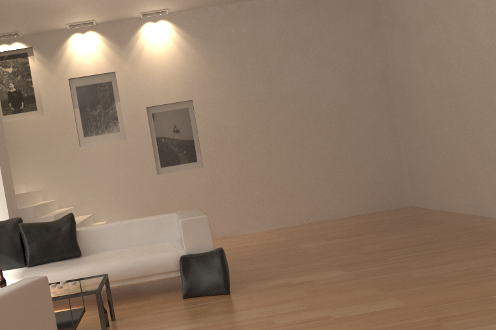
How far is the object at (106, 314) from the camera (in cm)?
497.2
